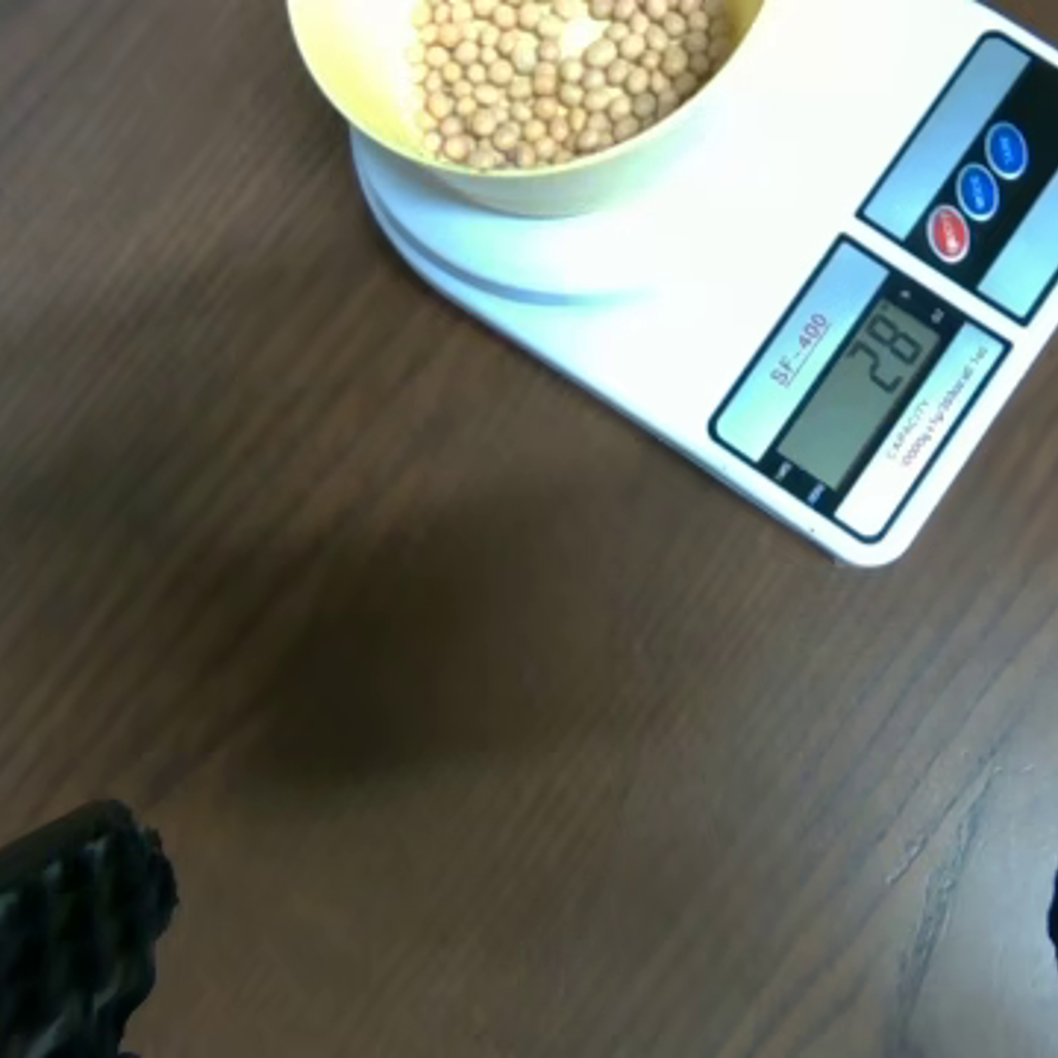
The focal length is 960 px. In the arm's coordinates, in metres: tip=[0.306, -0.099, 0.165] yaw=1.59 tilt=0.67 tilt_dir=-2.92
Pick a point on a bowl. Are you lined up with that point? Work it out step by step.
Bowl: pixel (365, 74)
Where the gripper would land, going straight down: (709, 778)
Offset right in the image ≈ -0.080 m
Offset up in the image ≈ 0.173 m
Image right, in the arm's axes = (cos(yaw), sin(yaw)) = (cos(1.59), sin(1.59)) = (-0.019, 1.000)
Image up, in the arm's axes = (-sin(yaw), cos(yaw)) = (-1.000, -0.019)
Move = offset right × image right + offset up × image up = -0.080 × (-0.019, 1.000) + 0.173 × (-1.000, -0.019) = (-0.171, -0.083) m
Target = tip + move = (0.306, -0.099) + (-0.171, -0.083) = (0.135, -0.182) m
Length of the move = √((-0.171)² + (-0.083)²) = 0.190 m
Lined up (within 0.02 m)? 0.190 ≥ 0.02, so no
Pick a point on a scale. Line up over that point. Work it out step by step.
Scale: pixel (809, 304)
Where the gripper would land, going straight down: (709, 778)
Offset right in the image ≈ 0.029 m
Offset up in the image ≈ 0.126 m
Image right, in the arm's axes = (cos(yaw), sin(yaw)) = (cos(1.59), sin(1.59)) = (-0.019, 1.000)
Image up, in the arm's axes = (-sin(yaw), cos(yaw)) = (-1.000, -0.019)
Move = offset right × image right + offset up × image up = 0.029 × (-0.019, 1.000) + 0.126 × (-1.000, -0.019) = (-0.127, 0.027) m
Target = tip + move = (0.306, -0.099) + (-0.127, 0.027) = (0.179, -0.072) m
Length of the move = √((-0.127)² + 0.027²) = 0.130 m
Already lined up (within 0.02 m)? 0.130 ≥ 0.02, so no
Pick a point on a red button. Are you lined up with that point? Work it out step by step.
Red button: pixel (947, 221)
Where the gripper would land, going straight down: (709, 778)
Offset right in the image ≈ 0.068 m
Offset up in the image ≈ 0.150 m
Image right, in the arm's axes = (cos(yaw), sin(yaw)) = (cos(1.59), sin(1.59)) = (-0.019, 1.000)
Image up, in the arm's axes = (-sin(yaw), cos(yaw)) = (-1.000, -0.019)
Move = offset right × image right + offset up × image up = 0.068 × (-0.019, 1.000) + 0.150 × (-1.000, -0.019) = (-0.151, 0.065) m
Target = tip + move = (0.306, -0.099) + (-0.151, 0.065) = (0.155, -0.034) m
Length of the move = √((-0.151)² + 0.065²) = 0.164 m
Lined up (within 0.02 m)? 0.164 ≥ 0.02, so no
